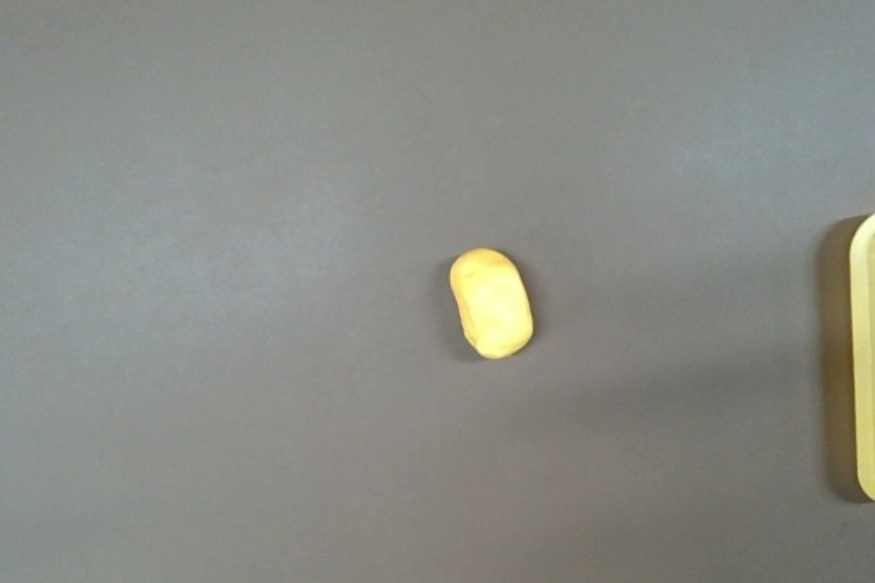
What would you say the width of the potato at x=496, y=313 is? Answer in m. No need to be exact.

around 0.05 metres

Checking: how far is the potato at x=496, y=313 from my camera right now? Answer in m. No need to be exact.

around 0.54 metres

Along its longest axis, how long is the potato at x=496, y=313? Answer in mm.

around 92 millimetres

